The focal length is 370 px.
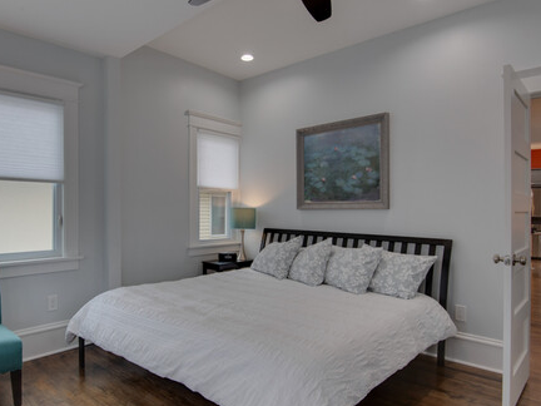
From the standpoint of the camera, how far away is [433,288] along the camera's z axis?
3.36m

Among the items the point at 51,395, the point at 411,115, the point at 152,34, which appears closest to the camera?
the point at 51,395

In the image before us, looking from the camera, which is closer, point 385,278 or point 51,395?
point 51,395

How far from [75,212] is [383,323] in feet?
8.97

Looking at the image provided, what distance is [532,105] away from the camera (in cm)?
581

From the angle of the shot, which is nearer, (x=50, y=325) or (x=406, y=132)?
(x=50, y=325)

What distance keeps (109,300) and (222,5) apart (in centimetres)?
251

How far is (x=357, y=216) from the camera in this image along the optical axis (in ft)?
12.9

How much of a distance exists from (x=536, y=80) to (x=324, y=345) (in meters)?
2.69

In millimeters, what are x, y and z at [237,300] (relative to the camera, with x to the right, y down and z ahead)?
(-256, 722, 2712)

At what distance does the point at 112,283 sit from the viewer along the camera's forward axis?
3388 millimetres

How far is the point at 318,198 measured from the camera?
4.20 metres

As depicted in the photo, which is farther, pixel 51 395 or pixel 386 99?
pixel 386 99

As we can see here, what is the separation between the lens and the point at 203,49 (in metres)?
3.91

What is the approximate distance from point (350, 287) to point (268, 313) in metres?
0.99

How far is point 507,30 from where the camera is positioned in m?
3.17

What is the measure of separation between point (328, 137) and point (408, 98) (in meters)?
0.86

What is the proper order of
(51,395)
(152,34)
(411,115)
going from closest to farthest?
(51,395)
(152,34)
(411,115)

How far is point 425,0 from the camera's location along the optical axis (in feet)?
10.3

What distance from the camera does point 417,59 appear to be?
357cm

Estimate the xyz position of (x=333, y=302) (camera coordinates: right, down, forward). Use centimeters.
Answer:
(45, 73, 274)

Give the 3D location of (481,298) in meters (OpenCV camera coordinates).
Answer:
(1.71, 0.79, 3.23)

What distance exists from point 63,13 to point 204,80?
6.38 ft
